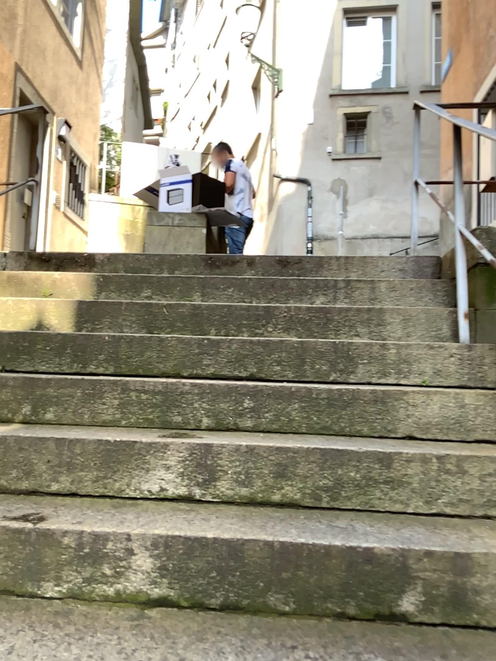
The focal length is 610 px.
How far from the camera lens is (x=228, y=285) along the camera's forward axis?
9.68 feet

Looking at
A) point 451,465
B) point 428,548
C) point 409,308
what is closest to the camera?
point 428,548

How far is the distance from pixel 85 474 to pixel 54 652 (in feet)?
2.05

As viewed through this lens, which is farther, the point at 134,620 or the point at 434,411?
the point at 434,411

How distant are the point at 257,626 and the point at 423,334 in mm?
1527

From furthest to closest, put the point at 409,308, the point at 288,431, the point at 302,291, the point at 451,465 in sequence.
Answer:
the point at 302,291 > the point at 409,308 > the point at 288,431 > the point at 451,465

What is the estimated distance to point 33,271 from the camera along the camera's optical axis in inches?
125

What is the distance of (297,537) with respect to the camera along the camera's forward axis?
135cm

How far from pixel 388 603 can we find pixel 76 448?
3.09 feet

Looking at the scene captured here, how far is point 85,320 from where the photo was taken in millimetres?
2611

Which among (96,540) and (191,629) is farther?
(96,540)

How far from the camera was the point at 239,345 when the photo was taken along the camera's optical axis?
7.97 ft

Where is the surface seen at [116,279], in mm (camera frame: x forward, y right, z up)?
(3047, -656, 253)

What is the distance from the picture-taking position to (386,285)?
2.88 meters

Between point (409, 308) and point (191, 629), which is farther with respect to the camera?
point (409, 308)

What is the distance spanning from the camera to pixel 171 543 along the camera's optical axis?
1366 mm

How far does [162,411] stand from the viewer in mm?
2015

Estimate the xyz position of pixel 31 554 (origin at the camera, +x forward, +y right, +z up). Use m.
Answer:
(1.39, -0.50, -0.52)

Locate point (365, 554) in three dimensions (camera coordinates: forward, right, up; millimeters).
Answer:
(1329, 260, -493)

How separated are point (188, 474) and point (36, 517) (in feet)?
1.36

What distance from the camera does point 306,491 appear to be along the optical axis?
1649mm

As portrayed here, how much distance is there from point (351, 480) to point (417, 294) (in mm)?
1358

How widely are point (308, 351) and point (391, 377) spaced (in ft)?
1.14
